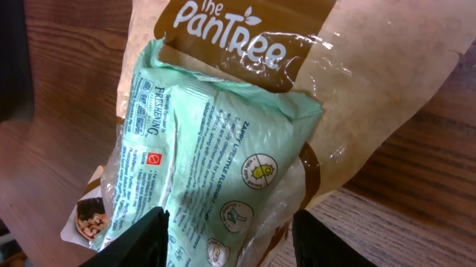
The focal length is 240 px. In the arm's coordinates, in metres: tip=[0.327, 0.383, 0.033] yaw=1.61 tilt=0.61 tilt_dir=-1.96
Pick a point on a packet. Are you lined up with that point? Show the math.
Packet: pixel (217, 133)
Where the gripper would land if it went straight down: (235, 220)
Error right in the picture: about -0.004 m
Error up in the picture: about 0.035 m
Picture right, in the arm's axes = (cos(yaw), sin(yaw)) = (cos(1.61), sin(1.61)) = (-0.039, 0.999)
Picture up, in the arm's axes = (-sin(yaw), cos(yaw)) = (-0.999, -0.039)
Move = error right * picture right + error up * picture up = -0.004 * (-0.039, 0.999) + 0.035 * (-0.999, -0.039) = (-0.035, -0.005) m
Goal = tip + move = (0.327, 0.383) + (-0.035, -0.005) = (0.292, 0.378) m
Length of the move = sqrt((-0.035)^2 + (-0.005)^2) = 0.035 m
Lined up (within 0.02 m)? 0.035 >= 0.02, so no
